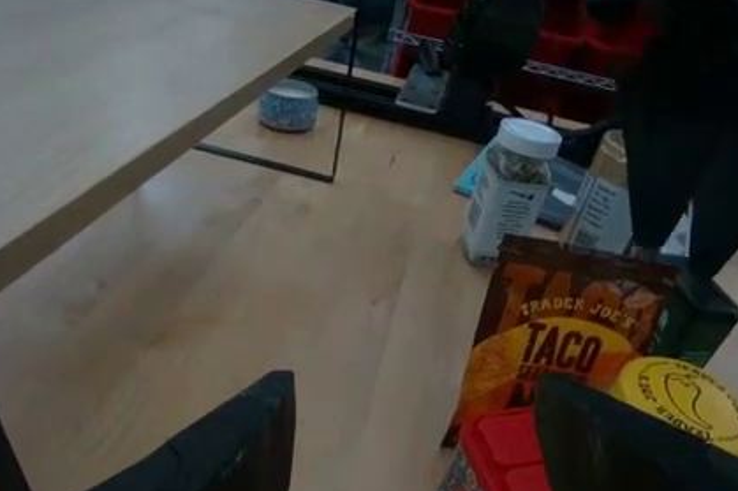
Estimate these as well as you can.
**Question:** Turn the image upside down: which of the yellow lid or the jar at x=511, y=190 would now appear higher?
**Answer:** The yellow lid

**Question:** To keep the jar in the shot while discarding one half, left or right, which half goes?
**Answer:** Left

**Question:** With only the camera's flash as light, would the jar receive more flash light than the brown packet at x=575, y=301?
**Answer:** No

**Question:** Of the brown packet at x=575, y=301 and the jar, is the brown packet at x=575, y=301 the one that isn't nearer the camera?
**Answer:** No

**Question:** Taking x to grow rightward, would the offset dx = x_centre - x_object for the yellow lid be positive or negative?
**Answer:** Negative

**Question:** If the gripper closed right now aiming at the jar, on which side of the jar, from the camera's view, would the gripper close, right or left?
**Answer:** Left

